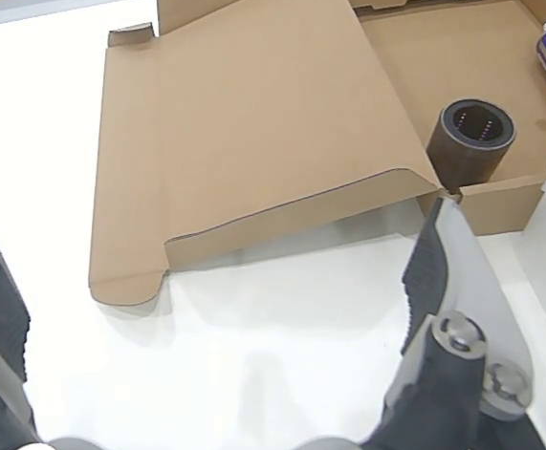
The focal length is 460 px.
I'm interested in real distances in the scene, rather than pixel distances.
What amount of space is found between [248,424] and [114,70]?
38.4 cm

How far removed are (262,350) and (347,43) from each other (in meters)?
0.27

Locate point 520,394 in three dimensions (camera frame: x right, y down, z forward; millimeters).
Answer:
(43, 30, 90)

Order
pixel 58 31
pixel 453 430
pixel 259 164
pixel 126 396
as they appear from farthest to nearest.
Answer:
pixel 58 31 > pixel 259 164 > pixel 126 396 > pixel 453 430

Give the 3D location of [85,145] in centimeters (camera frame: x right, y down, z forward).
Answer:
(-18.6, -7.8, 43.3)

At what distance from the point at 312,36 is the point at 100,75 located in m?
0.24

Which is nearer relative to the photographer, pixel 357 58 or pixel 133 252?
pixel 133 252

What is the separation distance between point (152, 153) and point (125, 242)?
93mm

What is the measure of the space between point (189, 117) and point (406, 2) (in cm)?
30.1

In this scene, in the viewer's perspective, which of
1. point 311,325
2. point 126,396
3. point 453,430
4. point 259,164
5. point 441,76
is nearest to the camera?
point 453,430

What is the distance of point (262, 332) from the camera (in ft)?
1.11

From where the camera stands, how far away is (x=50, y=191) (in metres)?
0.41

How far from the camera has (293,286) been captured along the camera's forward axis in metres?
0.36

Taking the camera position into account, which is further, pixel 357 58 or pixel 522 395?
pixel 357 58

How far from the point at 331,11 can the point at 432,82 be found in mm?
122

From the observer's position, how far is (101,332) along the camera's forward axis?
13.29 inches

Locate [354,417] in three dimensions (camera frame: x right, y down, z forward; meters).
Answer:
(0.050, 0.121, 0.313)

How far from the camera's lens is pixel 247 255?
1.218 feet

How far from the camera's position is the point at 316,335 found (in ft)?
1.11

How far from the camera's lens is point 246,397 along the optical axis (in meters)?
0.32

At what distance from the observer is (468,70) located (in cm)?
47.3

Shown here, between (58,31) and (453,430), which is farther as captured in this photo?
(58,31)

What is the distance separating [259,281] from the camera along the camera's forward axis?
360 millimetres
